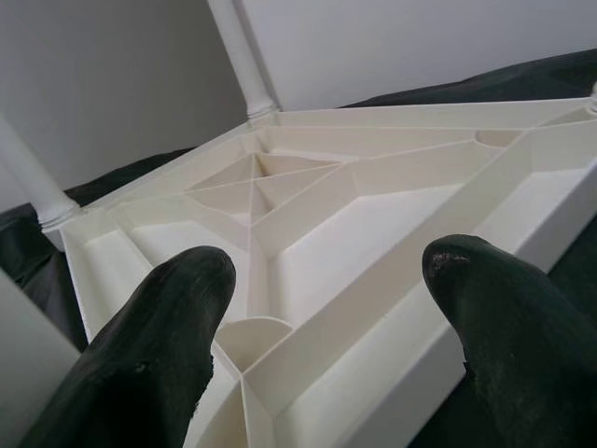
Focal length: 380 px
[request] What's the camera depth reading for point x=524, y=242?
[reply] 15.1 cm.
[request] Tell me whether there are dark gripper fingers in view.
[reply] Yes, two dark gripper fingers are in view, one on the left and one on the right.
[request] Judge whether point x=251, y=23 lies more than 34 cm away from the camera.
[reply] Yep.
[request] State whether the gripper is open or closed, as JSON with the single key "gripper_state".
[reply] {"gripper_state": "open"}
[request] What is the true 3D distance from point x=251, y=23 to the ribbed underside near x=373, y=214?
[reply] 41.5 cm.
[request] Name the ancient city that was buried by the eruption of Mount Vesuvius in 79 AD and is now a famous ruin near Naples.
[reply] The city was Pompeii.
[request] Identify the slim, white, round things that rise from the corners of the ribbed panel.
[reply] They are poles or legs attached to the corners of the panel.
